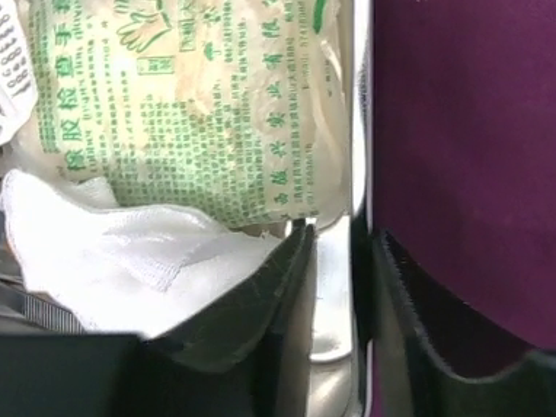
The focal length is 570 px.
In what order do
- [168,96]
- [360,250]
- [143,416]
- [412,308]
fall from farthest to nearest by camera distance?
1. [168,96]
2. [360,250]
3. [412,308]
4. [143,416]

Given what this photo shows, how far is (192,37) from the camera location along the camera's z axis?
15.3 cm

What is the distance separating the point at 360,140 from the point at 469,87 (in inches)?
1.79

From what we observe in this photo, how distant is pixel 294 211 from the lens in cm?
15.9

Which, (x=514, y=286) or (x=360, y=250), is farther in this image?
(x=514, y=286)

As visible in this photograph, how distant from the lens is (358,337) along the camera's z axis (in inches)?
5.73

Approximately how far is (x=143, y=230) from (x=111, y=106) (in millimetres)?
36

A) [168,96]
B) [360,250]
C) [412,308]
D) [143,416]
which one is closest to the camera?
[143,416]

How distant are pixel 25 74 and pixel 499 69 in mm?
135

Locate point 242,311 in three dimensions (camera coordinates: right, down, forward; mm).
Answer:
(-5, 16, 92)

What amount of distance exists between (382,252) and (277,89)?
0.06m

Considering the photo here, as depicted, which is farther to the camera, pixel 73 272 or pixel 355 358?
pixel 73 272

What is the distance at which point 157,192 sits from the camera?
16.9cm

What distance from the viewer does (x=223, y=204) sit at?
163 mm

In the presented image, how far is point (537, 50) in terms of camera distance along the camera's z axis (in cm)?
14.5

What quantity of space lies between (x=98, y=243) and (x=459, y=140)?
0.351 feet

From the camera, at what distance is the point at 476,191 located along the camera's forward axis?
16.3 centimetres

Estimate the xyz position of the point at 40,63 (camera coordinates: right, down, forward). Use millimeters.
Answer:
(-68, -42, 170)

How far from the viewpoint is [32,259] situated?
0.18 m

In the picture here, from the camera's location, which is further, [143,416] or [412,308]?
[412,308]

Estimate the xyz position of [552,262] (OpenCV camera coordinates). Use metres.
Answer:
(0.080, 0.016, 0.160)

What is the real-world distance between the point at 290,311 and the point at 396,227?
0.294 feet

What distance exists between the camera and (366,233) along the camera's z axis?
5.45 inches
